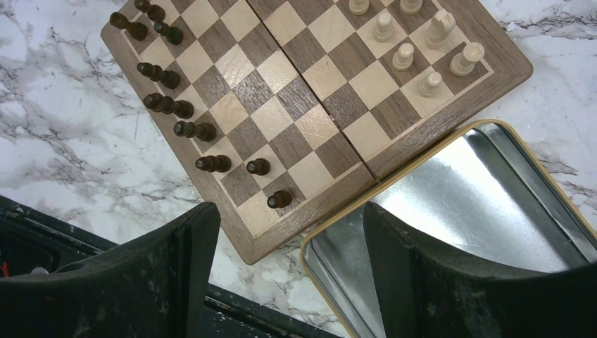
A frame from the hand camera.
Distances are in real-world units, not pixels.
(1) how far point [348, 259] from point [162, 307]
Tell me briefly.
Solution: Just about 21.5 cm.
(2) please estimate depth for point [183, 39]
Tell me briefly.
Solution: Its depth is about 29.3 cm.
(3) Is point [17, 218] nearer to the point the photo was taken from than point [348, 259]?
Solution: no
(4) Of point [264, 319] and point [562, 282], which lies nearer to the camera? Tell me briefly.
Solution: Pretty sure it's point [562, 282].
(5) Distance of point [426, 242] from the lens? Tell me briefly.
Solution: The depth is 9.2 cm.
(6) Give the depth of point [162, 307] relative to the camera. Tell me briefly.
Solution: About 9.0 cm from the camera.
